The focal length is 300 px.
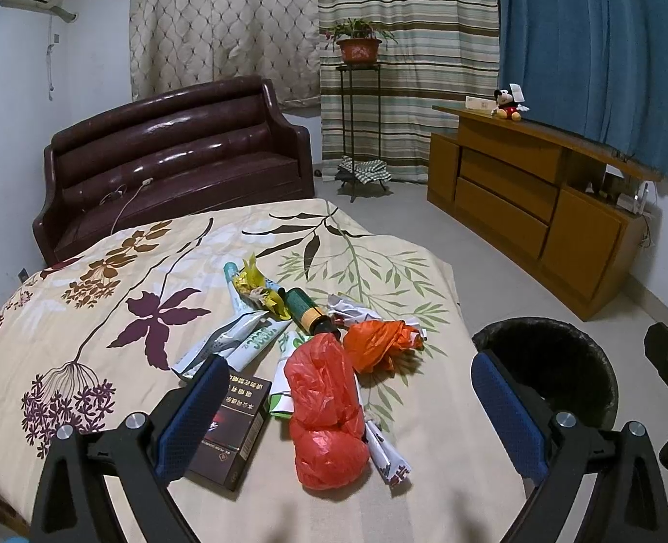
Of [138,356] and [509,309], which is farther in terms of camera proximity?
[509,309]

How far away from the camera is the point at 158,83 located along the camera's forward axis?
5.721 ft

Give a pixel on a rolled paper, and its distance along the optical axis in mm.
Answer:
(386, 453), 157 mm

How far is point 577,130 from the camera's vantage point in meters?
1.08

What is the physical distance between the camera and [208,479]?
143mm

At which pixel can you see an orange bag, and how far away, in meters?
(377, 344), 0.214 meters

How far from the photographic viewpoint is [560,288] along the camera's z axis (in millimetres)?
1054

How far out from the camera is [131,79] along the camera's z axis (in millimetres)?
1619

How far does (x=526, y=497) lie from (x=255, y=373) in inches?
9.25

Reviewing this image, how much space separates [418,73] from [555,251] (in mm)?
1587

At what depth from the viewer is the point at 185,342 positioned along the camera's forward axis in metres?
0.26

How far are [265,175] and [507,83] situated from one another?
168.9 cm

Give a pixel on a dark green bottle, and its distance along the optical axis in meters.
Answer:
(306, 312), 0.267 meters

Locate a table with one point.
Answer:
(77,316)

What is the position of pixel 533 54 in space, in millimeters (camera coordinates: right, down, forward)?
(1188, -1340, 1135)

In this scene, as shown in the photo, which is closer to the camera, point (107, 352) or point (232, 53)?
point (107, 352)

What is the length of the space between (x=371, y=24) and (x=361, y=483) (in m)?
2.10

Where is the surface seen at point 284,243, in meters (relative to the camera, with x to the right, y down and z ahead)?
(-0.073, -0.041, 0.430)

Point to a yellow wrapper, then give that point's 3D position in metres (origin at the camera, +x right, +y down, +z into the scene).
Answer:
[254,283], at (-0.083, 0.012, 0.303)

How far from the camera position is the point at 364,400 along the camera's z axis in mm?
211

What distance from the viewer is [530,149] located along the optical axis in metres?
0.99

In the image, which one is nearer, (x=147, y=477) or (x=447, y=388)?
(x=147, y=477)

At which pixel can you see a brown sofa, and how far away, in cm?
(169,156), 176.4 cm
